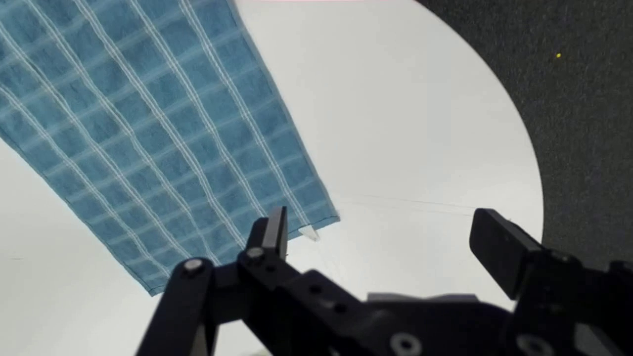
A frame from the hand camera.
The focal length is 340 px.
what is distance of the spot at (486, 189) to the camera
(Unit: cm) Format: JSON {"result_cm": 58.7}
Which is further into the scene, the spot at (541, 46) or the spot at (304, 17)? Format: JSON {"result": "spot at (541, 46)"}
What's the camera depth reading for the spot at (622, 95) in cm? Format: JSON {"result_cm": 125.0}
